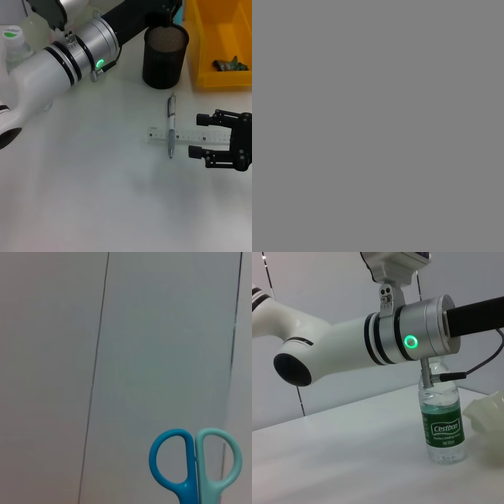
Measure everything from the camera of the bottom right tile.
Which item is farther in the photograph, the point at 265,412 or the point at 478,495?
the point at 265,412

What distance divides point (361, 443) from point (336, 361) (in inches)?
10.55

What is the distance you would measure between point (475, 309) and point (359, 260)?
0.608 meters

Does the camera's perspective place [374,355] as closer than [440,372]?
Yes

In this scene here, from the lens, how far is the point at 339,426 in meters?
0.737

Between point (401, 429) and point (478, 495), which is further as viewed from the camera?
point (401, 429)

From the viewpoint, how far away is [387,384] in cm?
94.8

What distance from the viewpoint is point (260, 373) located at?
32.27 inches

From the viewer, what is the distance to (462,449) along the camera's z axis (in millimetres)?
478

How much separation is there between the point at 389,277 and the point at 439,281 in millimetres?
512

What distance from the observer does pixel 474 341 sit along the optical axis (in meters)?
0.755

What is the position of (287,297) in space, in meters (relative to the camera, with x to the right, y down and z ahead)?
(-0.228, -0.205, 0.810)

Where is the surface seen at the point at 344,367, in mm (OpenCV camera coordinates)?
(-42, -13, 399)

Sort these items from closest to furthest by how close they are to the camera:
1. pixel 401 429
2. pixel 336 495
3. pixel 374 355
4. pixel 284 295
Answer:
pixel 374 355 < pixel 336 495 < pixel 401 429 < pixel 284 295

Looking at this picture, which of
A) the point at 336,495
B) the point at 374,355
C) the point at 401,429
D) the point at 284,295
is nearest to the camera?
the point at 374,355

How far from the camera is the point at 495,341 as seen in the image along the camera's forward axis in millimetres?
687

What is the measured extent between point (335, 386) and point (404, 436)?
0.344m

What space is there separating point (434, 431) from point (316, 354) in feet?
0.674

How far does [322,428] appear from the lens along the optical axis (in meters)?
0.741

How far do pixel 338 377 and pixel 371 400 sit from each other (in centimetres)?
11.4

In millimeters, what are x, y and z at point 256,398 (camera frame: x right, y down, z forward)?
(-311, 52, 826)

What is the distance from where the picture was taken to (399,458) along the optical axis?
20.81 inches

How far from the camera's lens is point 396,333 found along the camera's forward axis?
1.164ft
